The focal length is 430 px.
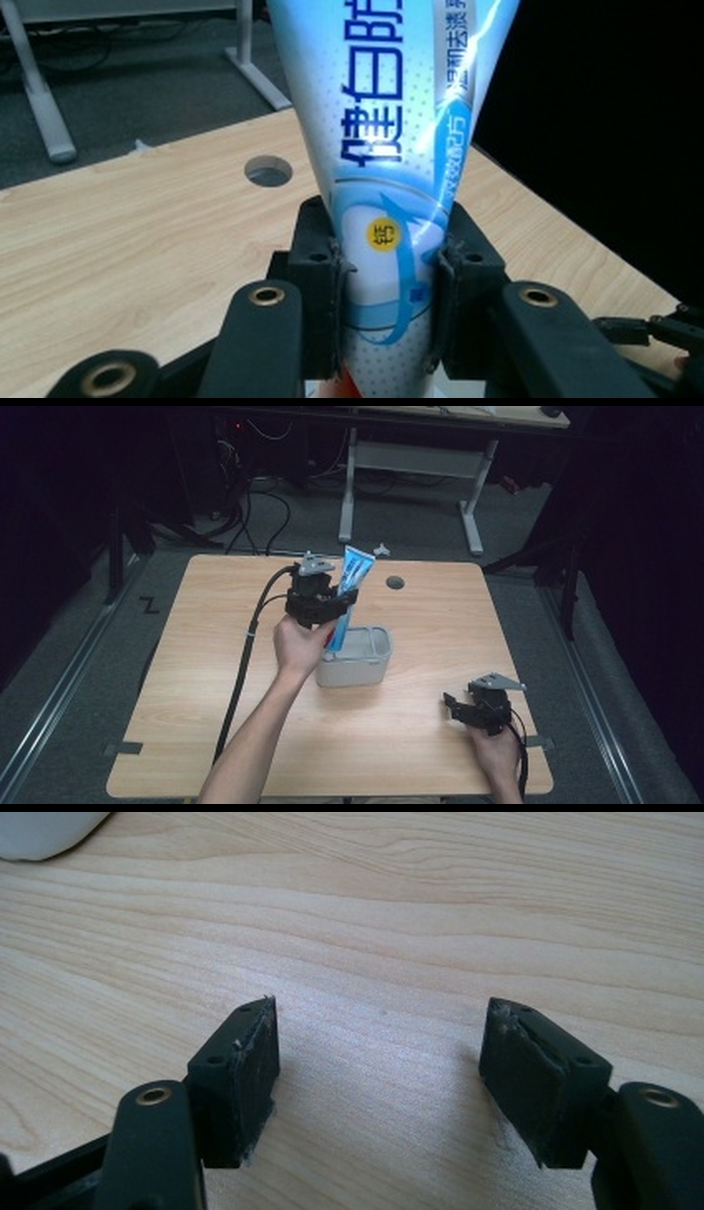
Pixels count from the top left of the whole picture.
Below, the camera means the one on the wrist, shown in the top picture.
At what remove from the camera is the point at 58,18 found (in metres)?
1.347

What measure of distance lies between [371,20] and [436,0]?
0.042 ft

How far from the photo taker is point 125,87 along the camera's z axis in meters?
1.547

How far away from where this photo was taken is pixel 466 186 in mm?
486

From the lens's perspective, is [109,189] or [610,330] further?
[109,189]

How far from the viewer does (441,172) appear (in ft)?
0.269

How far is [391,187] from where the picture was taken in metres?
0.081

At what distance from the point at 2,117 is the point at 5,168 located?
258 millimetres

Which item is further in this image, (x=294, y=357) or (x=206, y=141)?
(x=206, y=141)

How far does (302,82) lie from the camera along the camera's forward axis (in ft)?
0.263

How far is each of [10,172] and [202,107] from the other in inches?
24.51

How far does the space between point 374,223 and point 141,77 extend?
5.863 ft

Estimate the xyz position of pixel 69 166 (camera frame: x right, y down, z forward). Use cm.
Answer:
(-83.5, -9.7, 123.0)

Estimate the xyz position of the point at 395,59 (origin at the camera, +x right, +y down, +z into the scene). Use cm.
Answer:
(0.8, -2.6, 8.0)

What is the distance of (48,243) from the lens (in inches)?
13.02

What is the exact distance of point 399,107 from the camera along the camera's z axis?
8.1 centimetres

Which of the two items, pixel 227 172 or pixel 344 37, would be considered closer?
pixel 344 37
